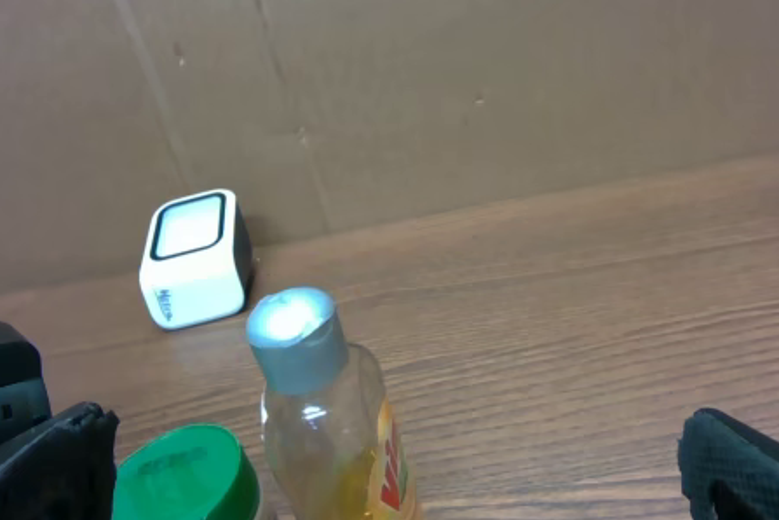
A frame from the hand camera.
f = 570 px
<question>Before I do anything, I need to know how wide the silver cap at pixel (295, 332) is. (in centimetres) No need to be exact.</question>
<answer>3</answer>
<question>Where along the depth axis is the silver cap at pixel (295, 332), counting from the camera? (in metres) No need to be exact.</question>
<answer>0.18</answer>
